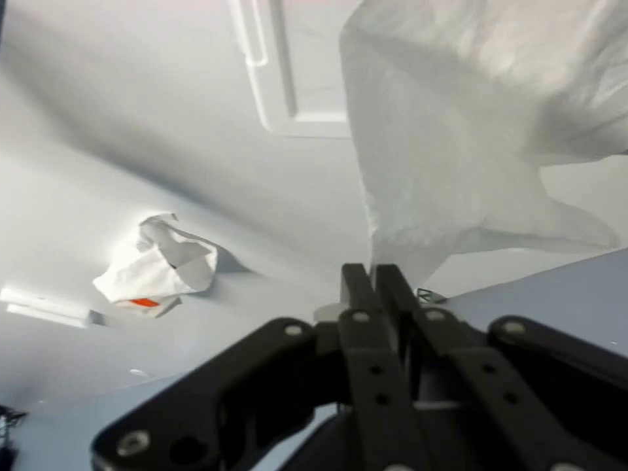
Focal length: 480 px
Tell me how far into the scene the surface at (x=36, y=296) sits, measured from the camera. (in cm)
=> About 121.2 cm
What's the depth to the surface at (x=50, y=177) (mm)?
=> About 703 mm
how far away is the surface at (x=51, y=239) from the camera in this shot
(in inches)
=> About 35.5 in
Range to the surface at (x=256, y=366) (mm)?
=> About 105 mm
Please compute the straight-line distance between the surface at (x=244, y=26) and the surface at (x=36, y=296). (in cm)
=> About 117.8 cm
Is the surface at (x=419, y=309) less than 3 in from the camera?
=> No
